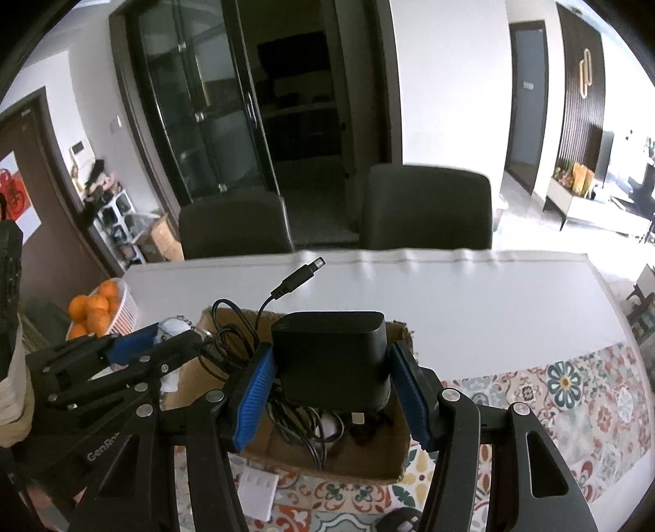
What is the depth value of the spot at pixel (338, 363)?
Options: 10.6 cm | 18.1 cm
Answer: 10.6 cm
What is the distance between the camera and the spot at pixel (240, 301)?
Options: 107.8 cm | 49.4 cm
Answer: 49.4 cm
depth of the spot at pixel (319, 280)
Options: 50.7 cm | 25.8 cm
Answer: 50.7 cm
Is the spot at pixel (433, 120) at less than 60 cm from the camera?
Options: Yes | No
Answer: No
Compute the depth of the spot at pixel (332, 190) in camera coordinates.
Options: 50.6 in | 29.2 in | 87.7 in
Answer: 87.7 in
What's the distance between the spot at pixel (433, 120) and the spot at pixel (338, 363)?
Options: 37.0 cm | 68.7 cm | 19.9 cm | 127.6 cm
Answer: 127.6 cm
